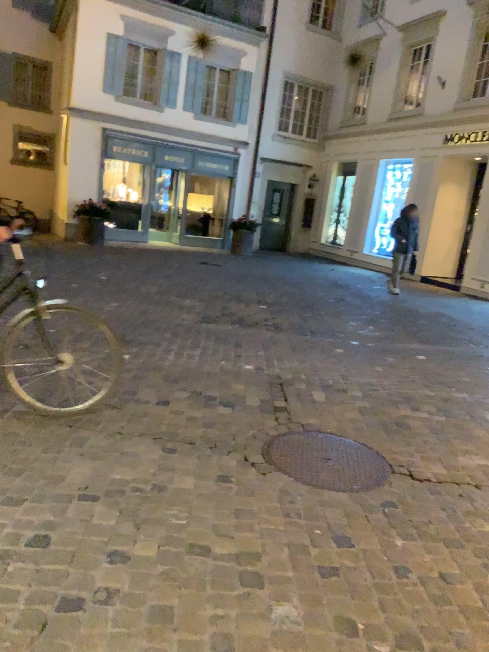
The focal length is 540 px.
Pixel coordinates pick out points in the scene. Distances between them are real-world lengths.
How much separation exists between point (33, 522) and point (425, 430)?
2.54 metres

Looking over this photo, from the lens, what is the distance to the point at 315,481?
281 cm

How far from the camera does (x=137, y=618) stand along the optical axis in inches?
67.1

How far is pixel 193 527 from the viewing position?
88.8 inches

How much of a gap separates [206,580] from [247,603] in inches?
6.8

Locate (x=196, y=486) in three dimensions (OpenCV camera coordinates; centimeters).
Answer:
(-23, 80, 260)

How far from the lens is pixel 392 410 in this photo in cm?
394

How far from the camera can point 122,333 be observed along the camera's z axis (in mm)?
4977

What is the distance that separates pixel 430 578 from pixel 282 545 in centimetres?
58

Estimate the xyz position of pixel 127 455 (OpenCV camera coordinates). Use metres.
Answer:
(-0.60, 0.71, 2.82)

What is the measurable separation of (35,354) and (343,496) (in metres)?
2.45

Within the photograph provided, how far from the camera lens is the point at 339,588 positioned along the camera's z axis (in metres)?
1.99

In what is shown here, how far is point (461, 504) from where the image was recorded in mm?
2732

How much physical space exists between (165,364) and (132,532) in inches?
87.1

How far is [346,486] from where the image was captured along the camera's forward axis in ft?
9.14

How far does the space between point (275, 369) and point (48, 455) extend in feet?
7.28

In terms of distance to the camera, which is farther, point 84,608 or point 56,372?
point 56,372

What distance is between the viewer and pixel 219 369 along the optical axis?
14.3 feet

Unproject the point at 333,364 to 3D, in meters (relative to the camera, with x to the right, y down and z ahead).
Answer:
(0.81, 0.41, 4.87)
